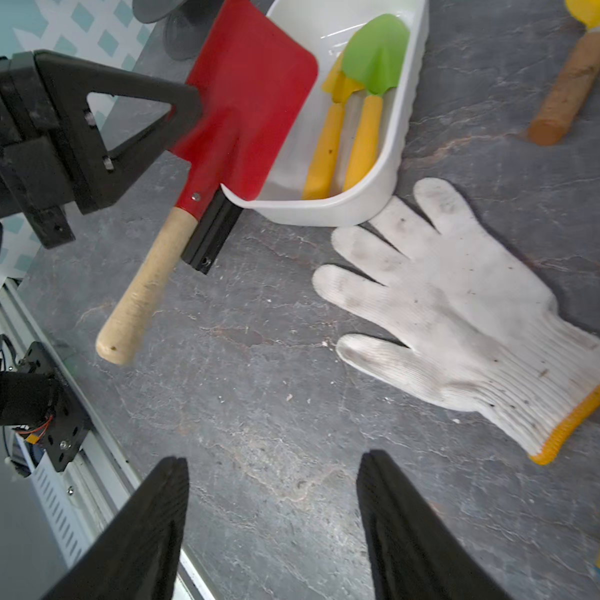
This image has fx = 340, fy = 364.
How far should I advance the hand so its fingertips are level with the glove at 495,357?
0.122 meters

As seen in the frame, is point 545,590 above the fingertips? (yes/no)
no

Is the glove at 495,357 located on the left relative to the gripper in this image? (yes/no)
no

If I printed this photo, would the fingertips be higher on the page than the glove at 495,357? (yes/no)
no

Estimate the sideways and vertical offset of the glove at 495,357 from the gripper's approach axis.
right: 0.148 meters and down: 0.050 meters

